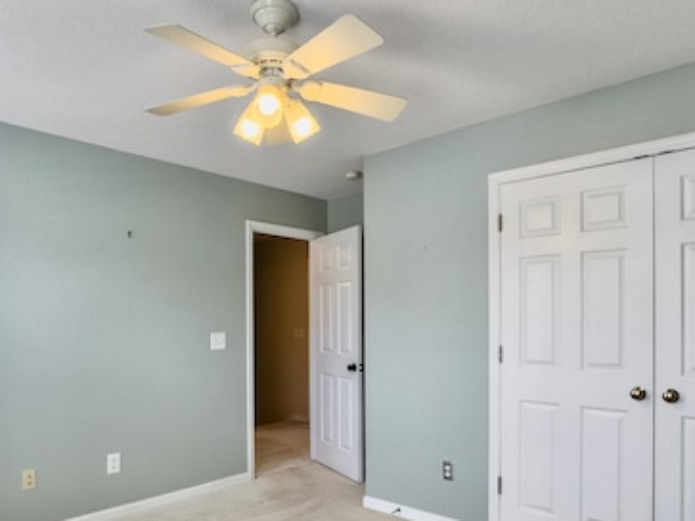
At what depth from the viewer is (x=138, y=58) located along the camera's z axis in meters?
2.25

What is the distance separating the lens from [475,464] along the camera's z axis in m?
2.89

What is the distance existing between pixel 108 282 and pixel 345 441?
2247 millimetres

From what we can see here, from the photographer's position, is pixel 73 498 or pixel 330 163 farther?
pixel 330 163

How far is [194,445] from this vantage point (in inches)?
139

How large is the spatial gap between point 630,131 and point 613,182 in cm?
25

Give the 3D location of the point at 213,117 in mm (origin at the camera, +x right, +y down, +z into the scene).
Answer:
(-753, -764, 2887)

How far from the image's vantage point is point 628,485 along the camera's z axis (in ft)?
7.88

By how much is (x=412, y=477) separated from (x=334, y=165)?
2259 mm

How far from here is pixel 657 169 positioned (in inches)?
99.1

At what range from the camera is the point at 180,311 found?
3.61 m

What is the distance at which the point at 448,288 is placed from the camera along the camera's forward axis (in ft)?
10.3

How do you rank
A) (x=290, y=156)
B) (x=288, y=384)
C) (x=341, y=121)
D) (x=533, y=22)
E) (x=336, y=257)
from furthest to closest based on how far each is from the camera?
(x=288, y=384) > (x=336, y=257) > (x=290, y=156) > (x=341, y=121) > (x=533, y=22)

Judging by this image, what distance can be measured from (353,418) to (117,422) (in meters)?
1.82

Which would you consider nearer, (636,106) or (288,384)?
(636,106)

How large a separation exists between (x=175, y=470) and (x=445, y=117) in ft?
9.62

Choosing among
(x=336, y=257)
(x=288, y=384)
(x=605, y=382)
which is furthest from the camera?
(x=288, y=384)

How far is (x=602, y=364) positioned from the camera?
101 inches

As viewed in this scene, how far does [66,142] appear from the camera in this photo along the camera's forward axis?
3145 millimetres

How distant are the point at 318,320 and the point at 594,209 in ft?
8.30

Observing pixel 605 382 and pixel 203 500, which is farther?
pixel 203 500

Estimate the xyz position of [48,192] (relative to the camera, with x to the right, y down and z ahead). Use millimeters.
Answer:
(-1814, -390, 3044)

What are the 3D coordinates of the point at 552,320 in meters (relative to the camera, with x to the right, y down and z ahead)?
(1.08, 0.34, 2.72)
